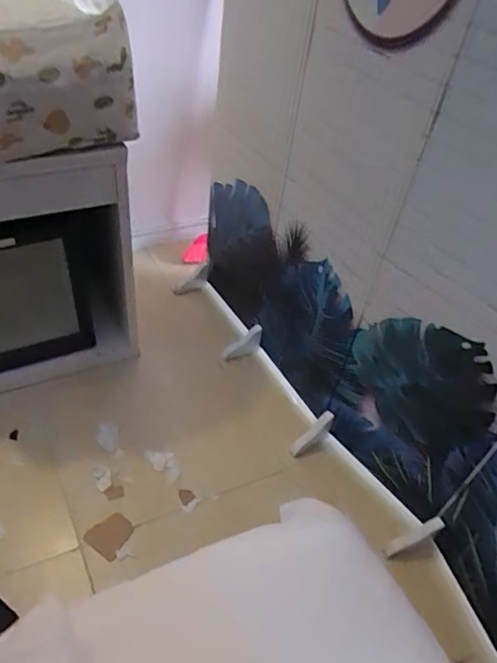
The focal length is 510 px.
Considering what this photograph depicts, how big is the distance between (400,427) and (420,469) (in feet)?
0.363

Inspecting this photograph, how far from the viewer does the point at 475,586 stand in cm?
112.1

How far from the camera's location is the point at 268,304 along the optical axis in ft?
5.206

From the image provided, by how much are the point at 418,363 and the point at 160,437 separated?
0.804 m

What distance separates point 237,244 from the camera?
5.466 ft

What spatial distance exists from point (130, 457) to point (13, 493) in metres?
0.299

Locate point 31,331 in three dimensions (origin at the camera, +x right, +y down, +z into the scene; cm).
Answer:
(-60.8, 0.3, 138.8)

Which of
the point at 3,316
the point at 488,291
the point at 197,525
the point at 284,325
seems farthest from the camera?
the point at 284,325

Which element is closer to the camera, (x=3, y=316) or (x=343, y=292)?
(x=343, y=292)

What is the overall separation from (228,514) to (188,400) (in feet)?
1.399

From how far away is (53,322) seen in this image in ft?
4.587

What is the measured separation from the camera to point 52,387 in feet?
4.818

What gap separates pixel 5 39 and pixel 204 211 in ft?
3.129

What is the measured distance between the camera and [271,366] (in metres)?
1.581

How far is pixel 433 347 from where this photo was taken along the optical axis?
1083 mm

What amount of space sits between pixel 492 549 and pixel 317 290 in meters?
0.705

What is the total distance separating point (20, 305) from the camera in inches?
53.43

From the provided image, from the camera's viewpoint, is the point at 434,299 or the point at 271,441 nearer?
the point at 434,299

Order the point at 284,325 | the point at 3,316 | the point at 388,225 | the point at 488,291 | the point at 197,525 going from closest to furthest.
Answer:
the point at 488,291 < the point at 388,225 < the point at 197,525 < the point at 3,316 < the point at 284,325

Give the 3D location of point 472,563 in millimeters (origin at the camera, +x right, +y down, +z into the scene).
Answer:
(498, 519, 1126)

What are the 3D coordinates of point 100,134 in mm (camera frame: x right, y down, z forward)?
(-305, -396, 1060)

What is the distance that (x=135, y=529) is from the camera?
1.178 m

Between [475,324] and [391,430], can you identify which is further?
[391,430]
